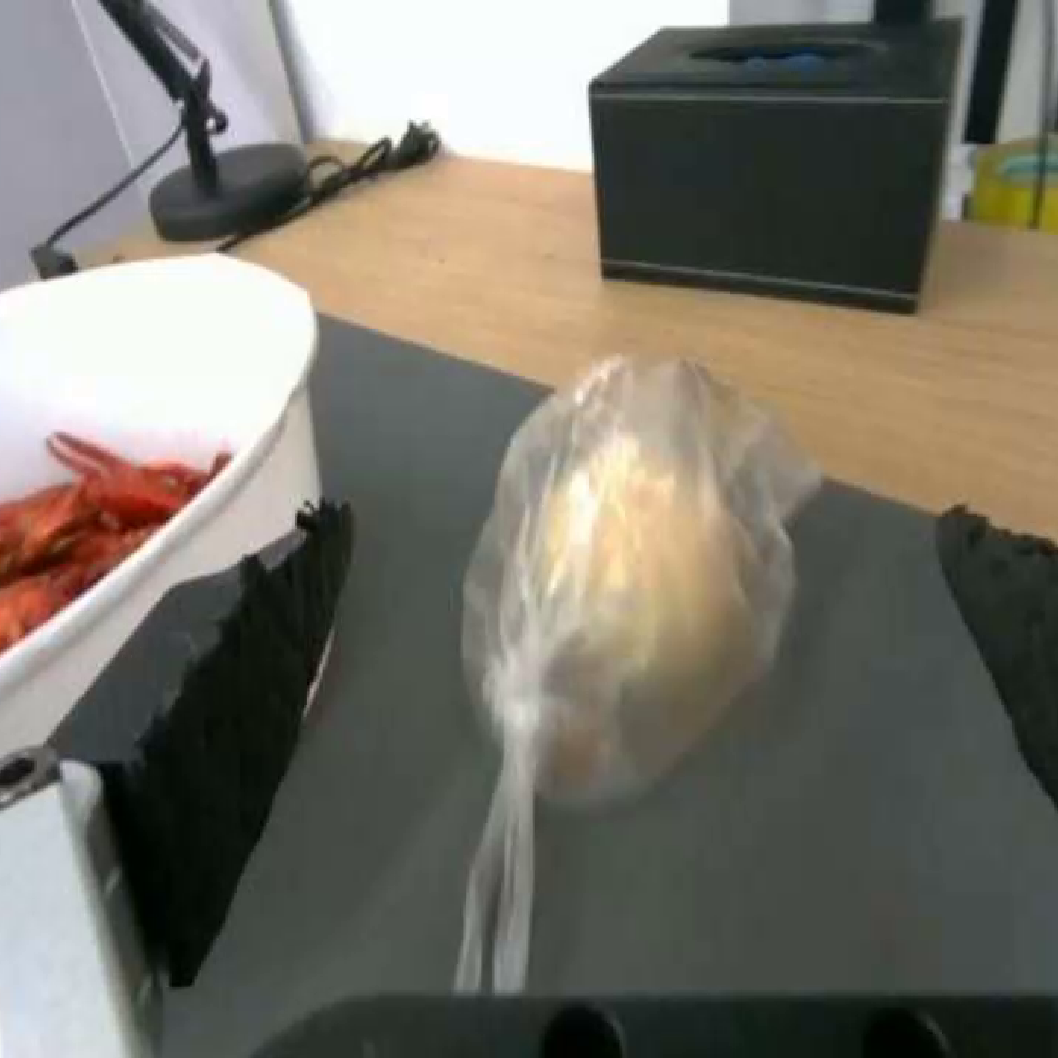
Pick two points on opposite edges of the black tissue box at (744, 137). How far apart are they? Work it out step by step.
Actual size ≈ 20.5 cm
Endpoints: (590, 120), (942, 161)
Size in the image = √((942 − 590)² + (161 − 120)²) = 354 px
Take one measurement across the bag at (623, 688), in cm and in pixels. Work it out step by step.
Actual size ≈ 10.0 cm
Endpoints: (461, 645), (722, 715)
Size in the image = √((722 − 461)² + (715 − 645)²) = 270 px
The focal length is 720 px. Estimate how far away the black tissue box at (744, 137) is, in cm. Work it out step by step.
Depth = focal length × actual size ÷ size in the image = 720 × 20.5 ÷ 354 = 41.7 cm
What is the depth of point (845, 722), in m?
0.233
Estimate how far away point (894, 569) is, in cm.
27.3
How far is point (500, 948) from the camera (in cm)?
20.1
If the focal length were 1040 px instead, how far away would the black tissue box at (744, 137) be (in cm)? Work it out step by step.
Depth = focal length × actual size ÷ size in the image = 1040 × 20.5 ÷ 354 = 60.2 cm
